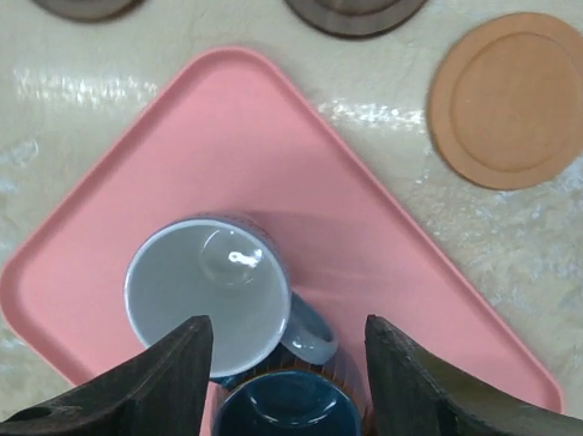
To push the orange coaster at (x=517, y=90) off the nearer of the photo's left and right edges, which side of it do I poke, left or right?
[1] left
[2] right

1

To push the orange coaster at (x=517, y=90) off the farther of the photo's left and right edges, which side of it do I poke, right or left?
[1] right
[2] left

1

